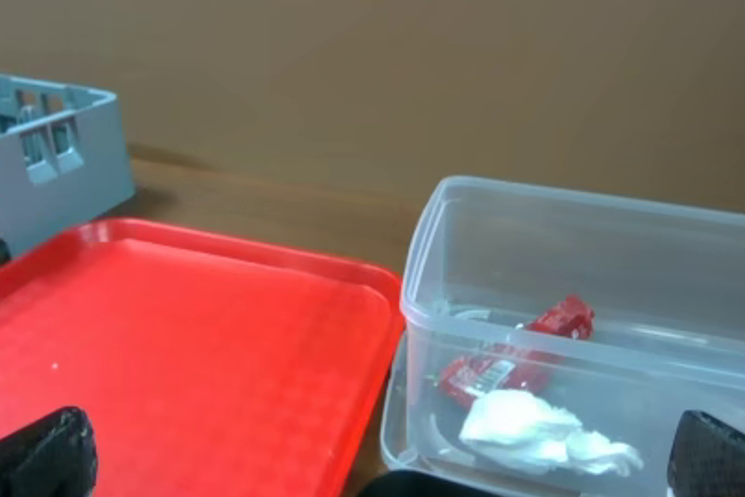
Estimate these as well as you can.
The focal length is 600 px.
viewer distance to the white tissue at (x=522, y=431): 0.30m
